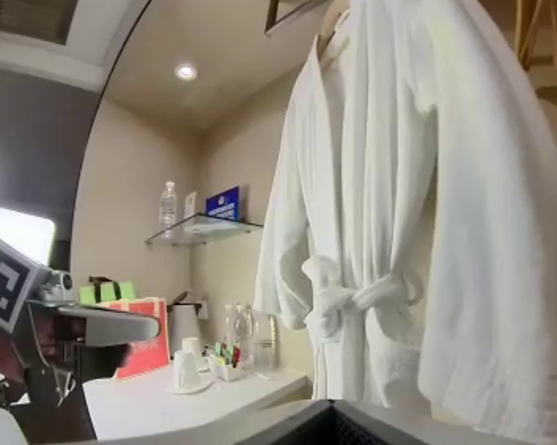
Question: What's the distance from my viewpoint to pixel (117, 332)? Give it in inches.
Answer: I'd say 7.7 inches.

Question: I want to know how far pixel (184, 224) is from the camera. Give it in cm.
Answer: Maybe 81.2 centimeters.

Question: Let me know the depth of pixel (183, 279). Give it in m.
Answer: Around 1.174 meters.

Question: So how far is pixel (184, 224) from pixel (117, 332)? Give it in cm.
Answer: The distance is about 64.2 centimeters.

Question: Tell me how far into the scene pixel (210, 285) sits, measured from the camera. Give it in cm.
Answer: I'd say 108.1 centimeters.

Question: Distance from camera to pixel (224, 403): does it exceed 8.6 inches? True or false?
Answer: True

